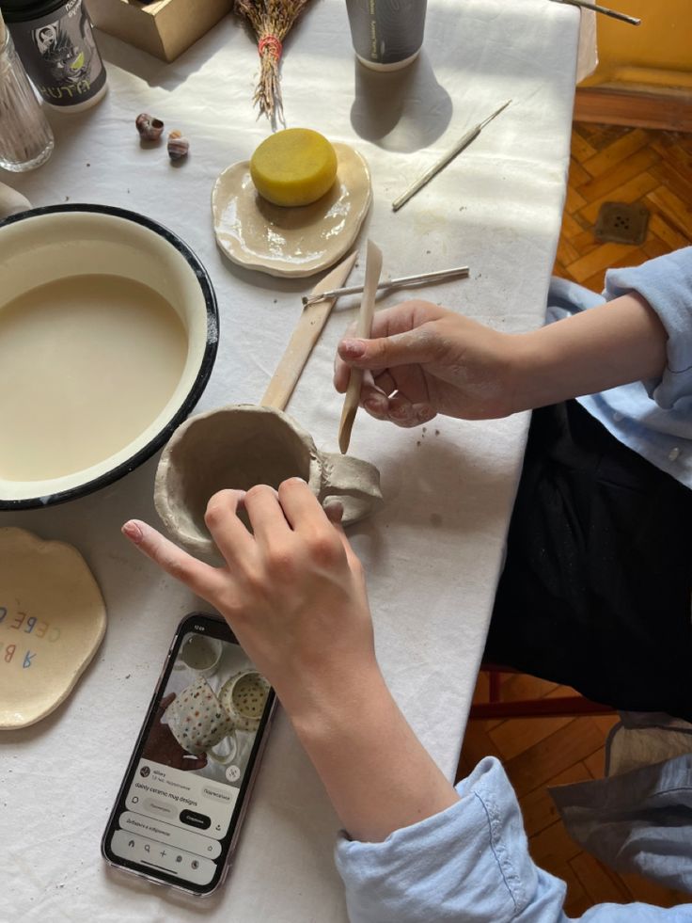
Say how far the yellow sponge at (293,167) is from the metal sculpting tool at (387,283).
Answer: 10.5 cm
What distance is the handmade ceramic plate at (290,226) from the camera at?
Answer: 76.7 cm
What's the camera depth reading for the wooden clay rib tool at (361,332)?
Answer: 66.8 cm
